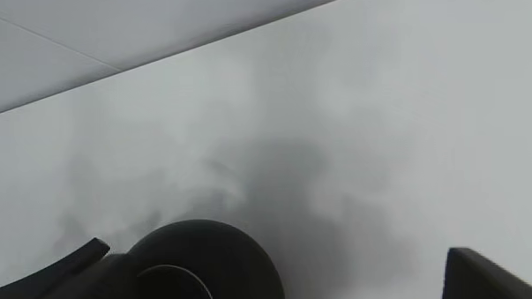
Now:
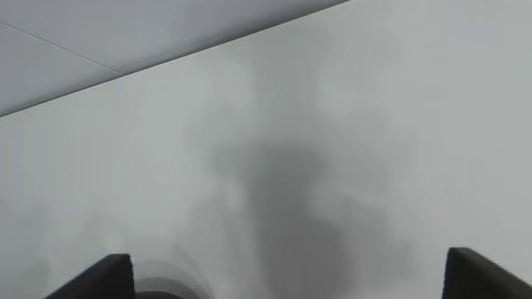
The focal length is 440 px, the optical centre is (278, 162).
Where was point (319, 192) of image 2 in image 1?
[318, 189]
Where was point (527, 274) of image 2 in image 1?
[525, 272]
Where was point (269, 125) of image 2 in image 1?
[268, 122]
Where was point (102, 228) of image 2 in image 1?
[102, 225]
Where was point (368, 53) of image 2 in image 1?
[367, 49]
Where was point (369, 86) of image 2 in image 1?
[368, 83]
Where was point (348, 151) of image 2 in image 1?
[348, 148]
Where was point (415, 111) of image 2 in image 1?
[414, 108]
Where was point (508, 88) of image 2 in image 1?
[508, 85]
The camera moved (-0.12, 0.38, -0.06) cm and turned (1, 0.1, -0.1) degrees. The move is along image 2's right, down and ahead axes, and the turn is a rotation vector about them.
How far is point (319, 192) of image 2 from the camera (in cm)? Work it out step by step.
Same point in image 1: (318, 189)
Lens distortion: small
Corrected for the turn = (318, 189) rotated by (-1, -0.1, 0.1) degrees = (317, 197)
Parallax in y = 197 − 192 = 5 px, too small to triangulate
Estimated depth ≈ 36.8 cm
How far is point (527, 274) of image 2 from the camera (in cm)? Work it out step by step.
Same point in image 1: (525, 272)
Lens distortion: small
Corrected for the turn = (525, 272) rotated by (-1, -0.1, 0.1) degrees = (525, 281)
Parallax in y = 281 − 274 = 7 px, too small to triangulate
Estimated depth ≈ 29.0 cm
